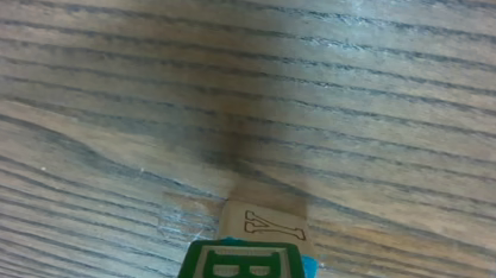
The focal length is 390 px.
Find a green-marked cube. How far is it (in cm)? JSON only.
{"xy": [234, 271], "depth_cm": 8.9}
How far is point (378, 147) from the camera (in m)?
0.132
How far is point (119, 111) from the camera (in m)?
0.129
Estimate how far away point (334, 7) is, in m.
0.121
